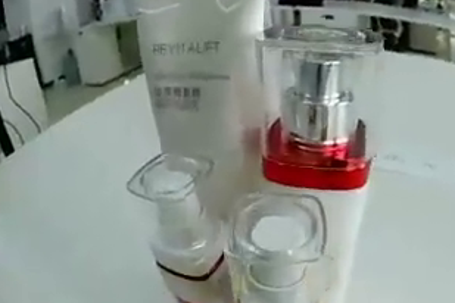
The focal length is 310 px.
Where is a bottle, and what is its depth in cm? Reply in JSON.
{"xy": [318, 69], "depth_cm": 9.2}
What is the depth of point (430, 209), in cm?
25.8
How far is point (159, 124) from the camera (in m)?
0.122
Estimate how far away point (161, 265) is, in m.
0.120
